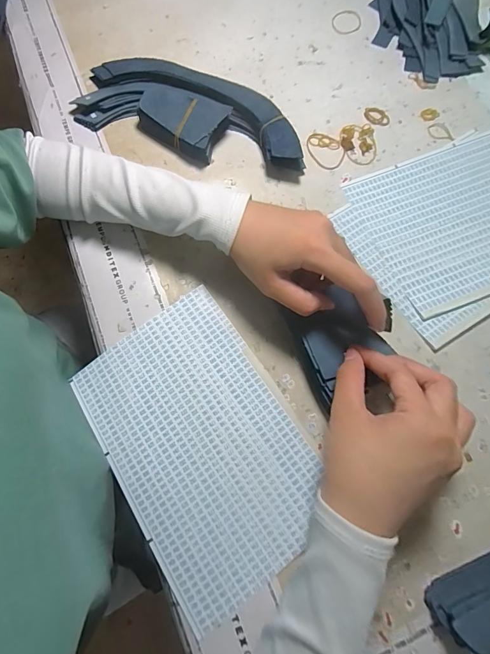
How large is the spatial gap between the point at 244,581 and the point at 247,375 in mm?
139

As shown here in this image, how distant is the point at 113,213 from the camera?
0.299 m

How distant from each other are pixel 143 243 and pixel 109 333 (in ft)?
0.303

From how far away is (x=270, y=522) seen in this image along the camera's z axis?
333 mm

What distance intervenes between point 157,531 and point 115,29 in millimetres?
538

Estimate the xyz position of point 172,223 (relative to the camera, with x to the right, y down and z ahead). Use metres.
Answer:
(-0.063, -0.090, 0.295)

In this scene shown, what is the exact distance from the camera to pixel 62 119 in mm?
354

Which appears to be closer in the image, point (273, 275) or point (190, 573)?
point (273, 275)

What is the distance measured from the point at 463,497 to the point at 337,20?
0.513 m

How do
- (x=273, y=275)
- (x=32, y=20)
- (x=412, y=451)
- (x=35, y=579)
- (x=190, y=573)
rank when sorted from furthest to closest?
1. (x=32, y=20)
2. (x=190, y=573)
3. (x=273, y=275)
4. (x=412, y=451)
5. (x=35, y=579)

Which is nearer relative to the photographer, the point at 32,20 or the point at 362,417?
the point at 362,417

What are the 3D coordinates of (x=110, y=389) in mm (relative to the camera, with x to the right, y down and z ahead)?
(-122, 49, 330)

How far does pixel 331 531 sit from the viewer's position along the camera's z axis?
263mm

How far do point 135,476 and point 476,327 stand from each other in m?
0.321

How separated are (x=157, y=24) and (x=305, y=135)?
244 mm

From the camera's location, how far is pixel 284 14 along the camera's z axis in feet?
1.357

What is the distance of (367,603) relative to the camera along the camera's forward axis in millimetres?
262

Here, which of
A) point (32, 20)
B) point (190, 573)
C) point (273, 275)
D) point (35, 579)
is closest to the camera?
point (35, 579)

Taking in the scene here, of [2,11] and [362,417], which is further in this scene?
[2,11]

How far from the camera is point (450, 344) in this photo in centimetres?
37.9

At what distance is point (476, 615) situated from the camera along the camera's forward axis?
0.318 m

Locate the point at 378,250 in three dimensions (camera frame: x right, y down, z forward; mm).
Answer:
(123, -83, 385)

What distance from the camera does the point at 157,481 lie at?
1.072 feet
